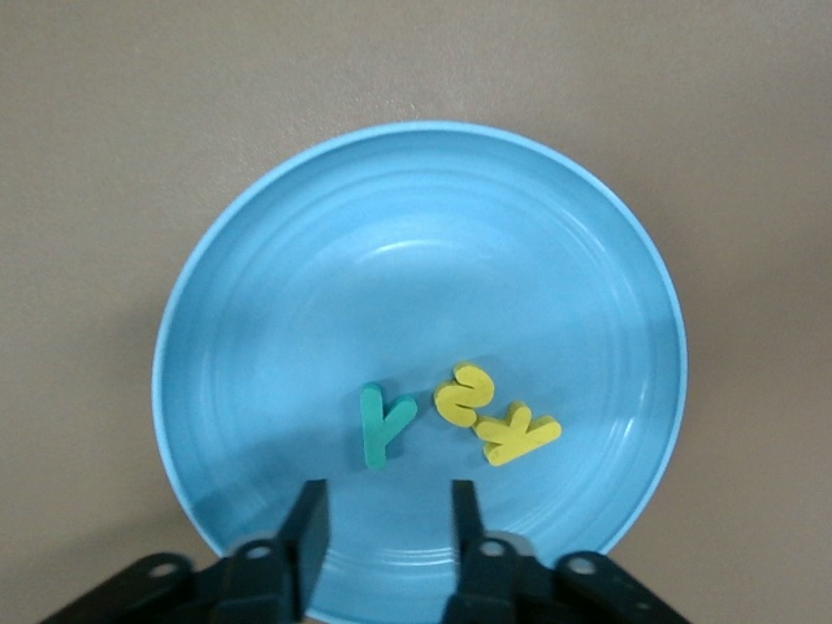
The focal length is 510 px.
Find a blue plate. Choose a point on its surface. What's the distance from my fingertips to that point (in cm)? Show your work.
Where the fingertips would meet: at (388, 508), depth ≈ 16.4 cm
Blue plate: at (390, 233), depth ≈ 18.9 cm
Forward = object depth - fingertip depth = 18.9 - 16.4 = 2.5 cm
Right of the fingertips ≈ -0.1 cm
Down from the fingertips ≈ -9.4 cm
Total distance = √(forward² + right² + down²) = √(2.5² + (-0.1)² + (-9.4)²) = 9.7 cm
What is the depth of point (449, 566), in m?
0.214
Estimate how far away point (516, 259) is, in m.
0.197
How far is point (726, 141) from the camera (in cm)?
20.6
